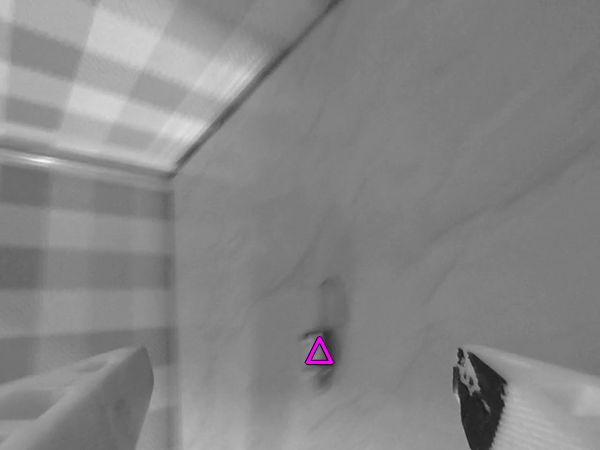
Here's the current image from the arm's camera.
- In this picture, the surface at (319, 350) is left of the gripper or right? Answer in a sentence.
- The answer is right.
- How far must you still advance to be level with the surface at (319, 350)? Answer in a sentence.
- It's 25.2 cm.
